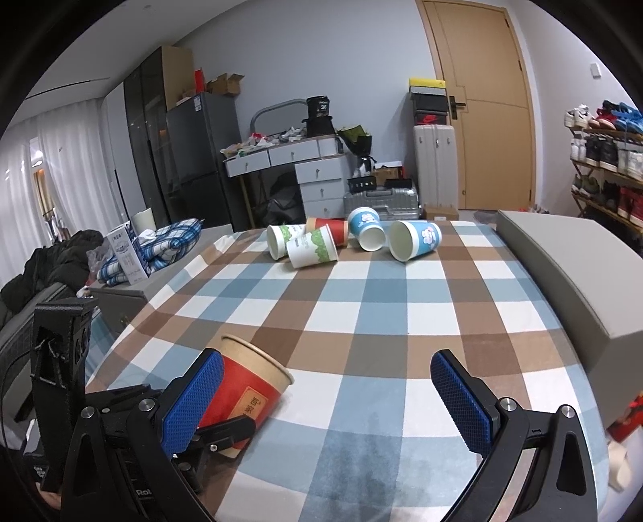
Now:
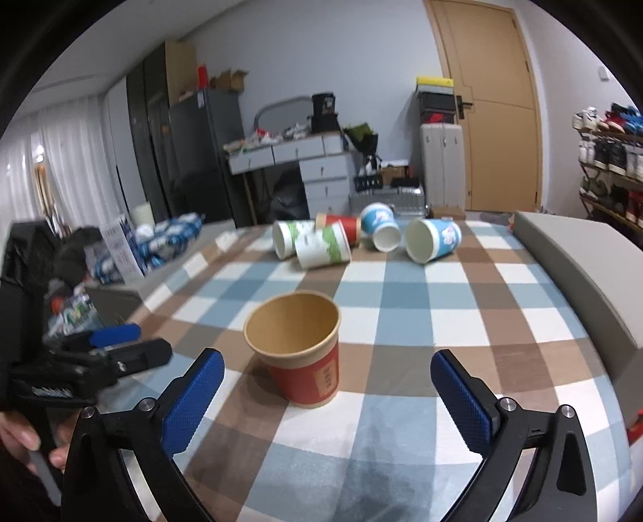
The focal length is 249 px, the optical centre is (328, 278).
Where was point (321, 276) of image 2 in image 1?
[311, 275]
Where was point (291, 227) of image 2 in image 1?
[283, 230]
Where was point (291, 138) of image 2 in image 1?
[286, 141]
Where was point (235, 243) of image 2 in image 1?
[232, 246]
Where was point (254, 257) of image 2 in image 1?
[251, 258]
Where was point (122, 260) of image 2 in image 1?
[127, 262]
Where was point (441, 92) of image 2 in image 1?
[434, 93]
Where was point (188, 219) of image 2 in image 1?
[188, 223]
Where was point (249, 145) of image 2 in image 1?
[246, 148]
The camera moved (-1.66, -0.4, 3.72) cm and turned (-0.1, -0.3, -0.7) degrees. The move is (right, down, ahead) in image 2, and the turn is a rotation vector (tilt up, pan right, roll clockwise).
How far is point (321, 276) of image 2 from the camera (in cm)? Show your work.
In image 1: (311, 275)
Lens distortion: small
Corrected for the turn = (311, 275) rotated by (0.1, 0.3, 0.7) degrees = (312, 274)
Shift in x = 312 - 321 = -9 px, too small to triangulate
Depth ≈ 38.7 cm
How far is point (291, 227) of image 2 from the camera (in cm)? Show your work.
In image 1: (283, 230)
Lens distortion: small
Corrected for the turn = (283, 230) rotated by (0.1, 0.3, 0.7) degrees = (285, 229)
Shift in x = 285 - 291 = -6 px, too small to triangulate
Depth ≈ 44.1 cm
